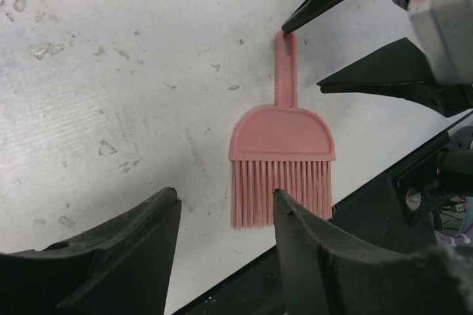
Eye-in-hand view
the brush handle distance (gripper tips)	0.189 metres.
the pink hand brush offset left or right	Right: 0.051 metres.
